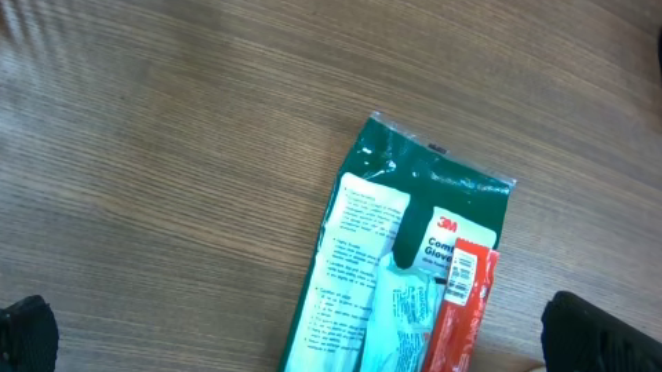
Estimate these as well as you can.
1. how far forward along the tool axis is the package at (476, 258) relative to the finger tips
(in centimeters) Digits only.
18.9
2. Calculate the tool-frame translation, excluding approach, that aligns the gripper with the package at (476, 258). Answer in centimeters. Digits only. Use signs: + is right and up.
(12.0, -13.2)
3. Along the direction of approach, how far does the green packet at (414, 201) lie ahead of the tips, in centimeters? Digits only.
20.0
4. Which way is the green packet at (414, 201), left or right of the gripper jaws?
right
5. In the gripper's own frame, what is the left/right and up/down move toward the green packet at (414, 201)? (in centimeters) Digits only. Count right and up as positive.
(7.3, -9.1)
